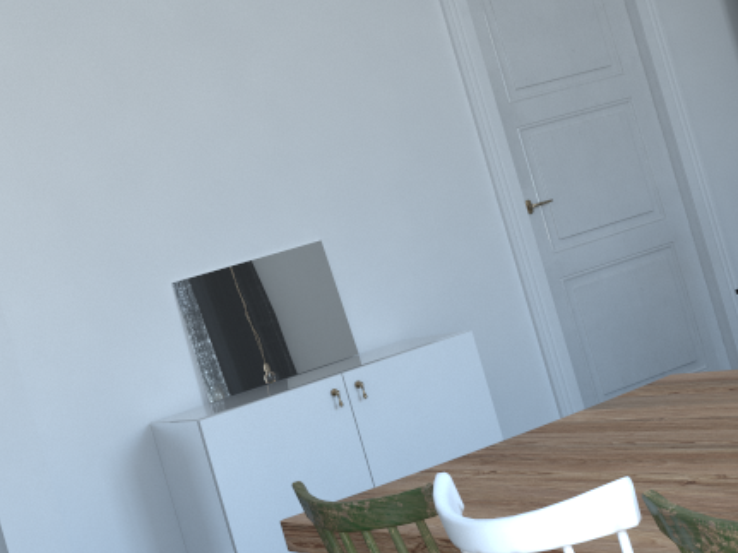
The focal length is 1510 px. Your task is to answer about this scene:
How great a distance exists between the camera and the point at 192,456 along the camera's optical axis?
18.3 feet

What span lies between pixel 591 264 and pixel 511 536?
5.18m

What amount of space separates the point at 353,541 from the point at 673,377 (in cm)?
102

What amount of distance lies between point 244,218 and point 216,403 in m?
2.74

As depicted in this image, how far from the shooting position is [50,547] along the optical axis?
18.0 feet

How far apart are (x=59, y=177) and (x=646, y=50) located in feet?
9.76

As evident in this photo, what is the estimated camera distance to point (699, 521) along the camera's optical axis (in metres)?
1.67

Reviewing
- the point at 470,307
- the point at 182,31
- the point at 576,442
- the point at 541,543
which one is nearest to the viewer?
the point at 541,543

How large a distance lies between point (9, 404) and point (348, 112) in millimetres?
1974

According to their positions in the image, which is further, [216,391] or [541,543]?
[216,391]

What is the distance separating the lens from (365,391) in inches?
226

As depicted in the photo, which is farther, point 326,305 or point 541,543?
point 326,305

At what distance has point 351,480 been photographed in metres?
5.68

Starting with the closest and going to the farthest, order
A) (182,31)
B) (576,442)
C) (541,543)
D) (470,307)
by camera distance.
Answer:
(541,543), (576,442), (182,31), (470,307)

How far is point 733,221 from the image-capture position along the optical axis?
24.2 ft

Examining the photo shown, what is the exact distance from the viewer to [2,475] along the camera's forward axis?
544cm

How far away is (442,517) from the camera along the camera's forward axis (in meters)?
2.08

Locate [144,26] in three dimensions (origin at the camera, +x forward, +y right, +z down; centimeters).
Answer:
(609, -92, -102)

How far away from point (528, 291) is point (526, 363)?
1.05 feet

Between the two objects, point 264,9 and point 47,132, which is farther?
point 264,9

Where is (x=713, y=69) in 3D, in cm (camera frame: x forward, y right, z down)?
(742, 167, -101)

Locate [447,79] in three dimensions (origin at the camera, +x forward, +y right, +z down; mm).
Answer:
(6723, 348, -878)

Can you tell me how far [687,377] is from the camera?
3.33m
